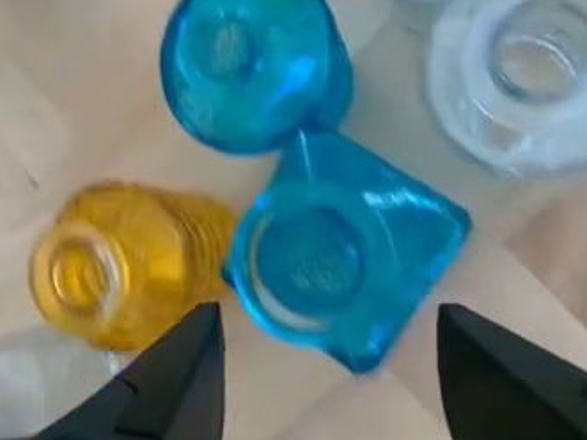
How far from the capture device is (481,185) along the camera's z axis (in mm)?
269

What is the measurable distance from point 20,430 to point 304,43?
0.21 m

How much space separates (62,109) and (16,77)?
4.4 centimetres

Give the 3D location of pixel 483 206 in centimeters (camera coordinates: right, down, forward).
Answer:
(8.8, -0.6, 26.9)

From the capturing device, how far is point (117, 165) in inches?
12.66

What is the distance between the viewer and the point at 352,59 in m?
0.28

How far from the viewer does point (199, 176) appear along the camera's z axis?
1.006ft

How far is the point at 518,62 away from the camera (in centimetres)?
17.1

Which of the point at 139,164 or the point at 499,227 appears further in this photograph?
the point at 139,164

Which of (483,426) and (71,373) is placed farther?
(71,373)

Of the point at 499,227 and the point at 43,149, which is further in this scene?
the point at 43,149

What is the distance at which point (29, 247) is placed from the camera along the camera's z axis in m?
0.39

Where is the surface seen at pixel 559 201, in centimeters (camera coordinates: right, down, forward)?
(13.7, -0.9, 29.9)

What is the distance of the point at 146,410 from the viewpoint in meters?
0.07

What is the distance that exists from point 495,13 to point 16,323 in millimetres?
367

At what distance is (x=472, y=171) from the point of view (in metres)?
0.27

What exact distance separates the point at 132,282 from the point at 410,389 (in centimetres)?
18.6

